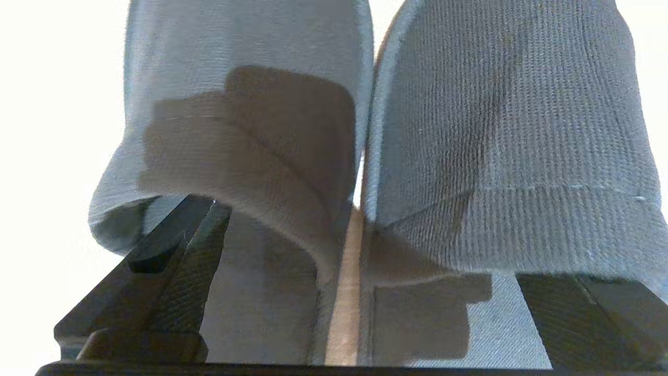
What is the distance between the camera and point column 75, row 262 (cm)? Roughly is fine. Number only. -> 15
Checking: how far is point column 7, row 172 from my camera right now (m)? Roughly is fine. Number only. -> 0.15
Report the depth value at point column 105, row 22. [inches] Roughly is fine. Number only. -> 6
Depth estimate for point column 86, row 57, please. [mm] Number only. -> 159
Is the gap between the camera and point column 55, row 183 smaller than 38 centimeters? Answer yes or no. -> yes
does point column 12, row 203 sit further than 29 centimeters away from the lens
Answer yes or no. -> no
